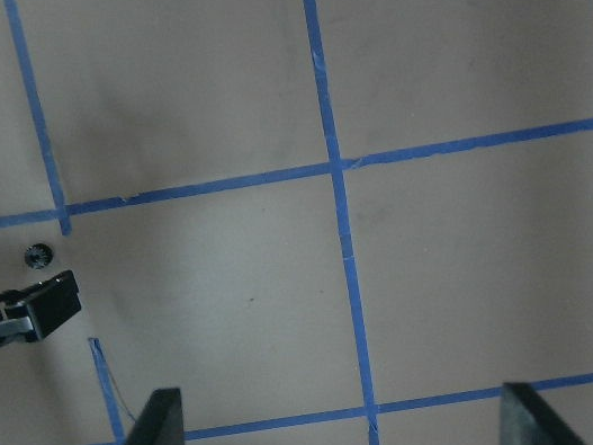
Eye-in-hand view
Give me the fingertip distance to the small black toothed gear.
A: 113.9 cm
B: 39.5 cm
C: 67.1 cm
B: 39.5 cm
